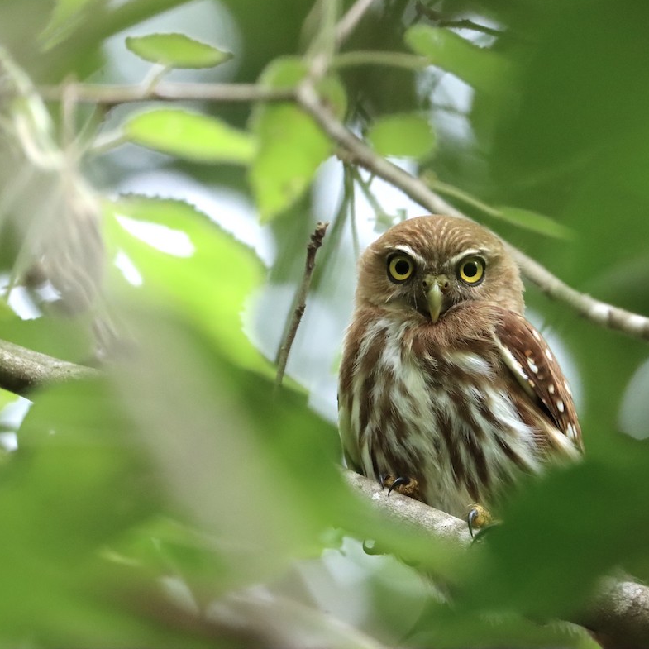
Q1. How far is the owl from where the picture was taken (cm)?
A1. Around 60.4 centimetres.

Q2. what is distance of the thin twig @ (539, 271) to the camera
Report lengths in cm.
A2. Around 55.3 centimetres.

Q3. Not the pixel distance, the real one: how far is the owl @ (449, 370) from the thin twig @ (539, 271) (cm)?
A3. Around 7.1 centimetres.

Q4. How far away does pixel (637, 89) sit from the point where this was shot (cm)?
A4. Around 24.4 centimetres.

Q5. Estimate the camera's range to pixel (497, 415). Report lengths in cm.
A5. Around 59.1 centimetres.

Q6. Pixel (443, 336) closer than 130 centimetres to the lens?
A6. Yes.

